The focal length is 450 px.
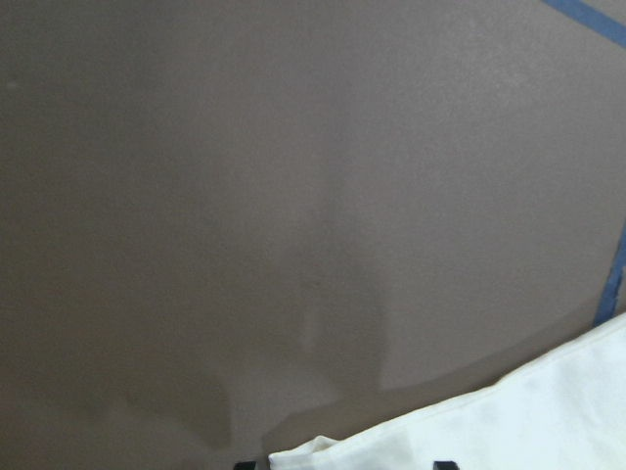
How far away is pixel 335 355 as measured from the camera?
181 mm

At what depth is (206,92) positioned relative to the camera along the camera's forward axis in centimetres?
17.5

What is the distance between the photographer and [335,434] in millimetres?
180

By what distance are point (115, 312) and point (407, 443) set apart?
0.397ft

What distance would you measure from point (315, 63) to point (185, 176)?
6.9 cm

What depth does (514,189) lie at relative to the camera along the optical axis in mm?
198

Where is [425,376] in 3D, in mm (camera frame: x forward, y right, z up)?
(187, 46, -57)

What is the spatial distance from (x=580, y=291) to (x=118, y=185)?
0.20m

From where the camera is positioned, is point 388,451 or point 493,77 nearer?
point 388,451

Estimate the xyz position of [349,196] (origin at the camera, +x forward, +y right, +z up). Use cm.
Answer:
(18.4, 1.5, 1.7)

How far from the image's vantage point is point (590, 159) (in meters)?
0.21

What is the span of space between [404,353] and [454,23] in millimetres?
142

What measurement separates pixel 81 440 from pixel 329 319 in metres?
0.10

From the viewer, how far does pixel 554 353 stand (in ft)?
0.63

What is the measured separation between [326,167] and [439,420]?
11.0 centimetres

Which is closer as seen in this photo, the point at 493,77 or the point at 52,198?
the point at 52,198

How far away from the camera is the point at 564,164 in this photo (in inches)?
8.01

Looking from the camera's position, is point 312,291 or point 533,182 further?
point 533,182

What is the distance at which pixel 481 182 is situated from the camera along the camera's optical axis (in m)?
0.20

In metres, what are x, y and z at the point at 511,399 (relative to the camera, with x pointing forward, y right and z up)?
(0.187, 0.081, -0.067)

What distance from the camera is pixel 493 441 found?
18.4cm
